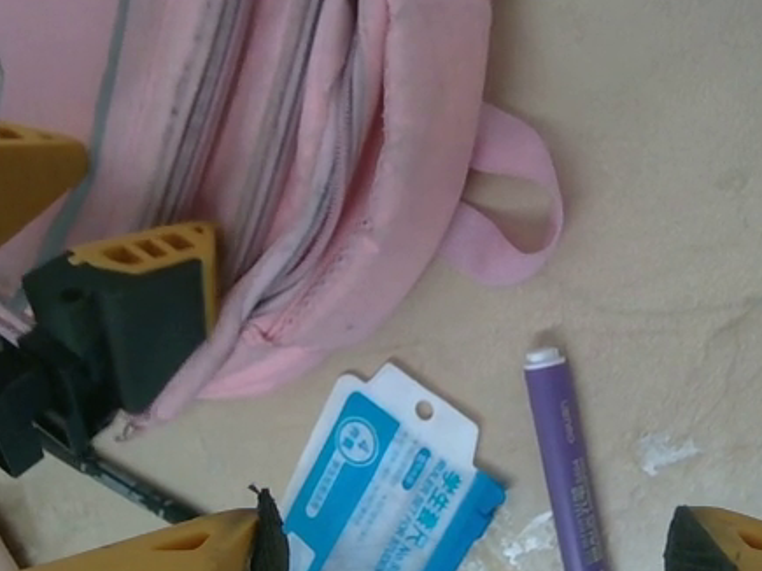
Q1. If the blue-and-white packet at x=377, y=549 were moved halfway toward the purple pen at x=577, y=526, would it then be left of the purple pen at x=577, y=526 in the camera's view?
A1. Yes.

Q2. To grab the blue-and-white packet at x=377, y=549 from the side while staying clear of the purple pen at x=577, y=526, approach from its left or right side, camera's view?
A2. Left.

